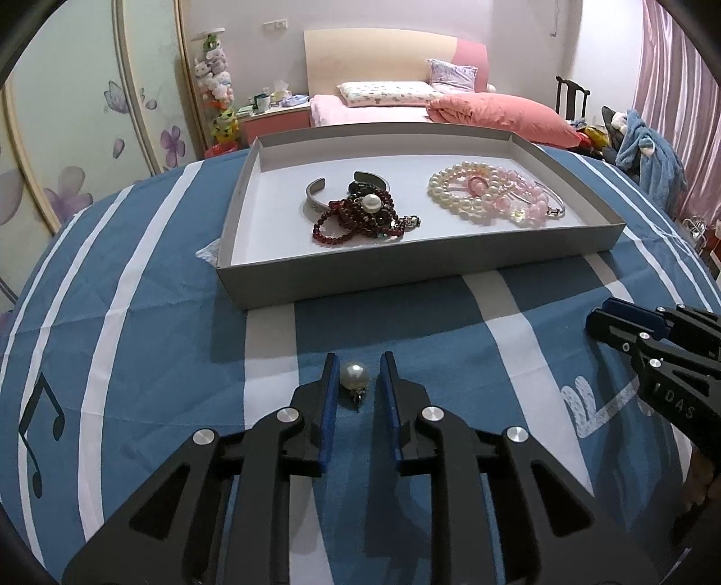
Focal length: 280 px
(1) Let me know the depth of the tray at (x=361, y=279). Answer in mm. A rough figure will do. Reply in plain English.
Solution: The z-distance from the camera to the tray at (x=361, y=279) is 149 millimetres.
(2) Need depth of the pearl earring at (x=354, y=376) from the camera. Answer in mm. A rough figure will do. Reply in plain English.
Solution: The image puts the pearl earring at (x=354, y=376) at a depth of 115 millimetres.
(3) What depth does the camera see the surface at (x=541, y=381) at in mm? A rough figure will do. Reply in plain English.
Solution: The surface at (x=541, y=381) appears at a camera distance of 120 millimetres.
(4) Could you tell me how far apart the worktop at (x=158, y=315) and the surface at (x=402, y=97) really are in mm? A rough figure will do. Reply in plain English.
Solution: Straight-line distance, the worktop at (x=158, y=315) to the surface at (x=402, y=97): 1858 millimetres.
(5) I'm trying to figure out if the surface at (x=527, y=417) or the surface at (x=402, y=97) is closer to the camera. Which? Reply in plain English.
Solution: When the surface at (x=527, y=417) and the surface at (x=402, y=97) are compared by distance to the camera, the closer is the surface at (x=527, y=417).
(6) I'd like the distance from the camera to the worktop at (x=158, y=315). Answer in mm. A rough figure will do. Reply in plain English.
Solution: The depth of the worktop at (x=158, y=315) is 149 millimetres.
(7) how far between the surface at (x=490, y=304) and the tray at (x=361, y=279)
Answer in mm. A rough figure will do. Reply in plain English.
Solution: The Euclidean distance from the surface at (x=490, y=304) to the tray at (x=361, y=279) measures 79 millimetres.
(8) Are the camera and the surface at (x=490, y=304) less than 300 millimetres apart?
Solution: yes
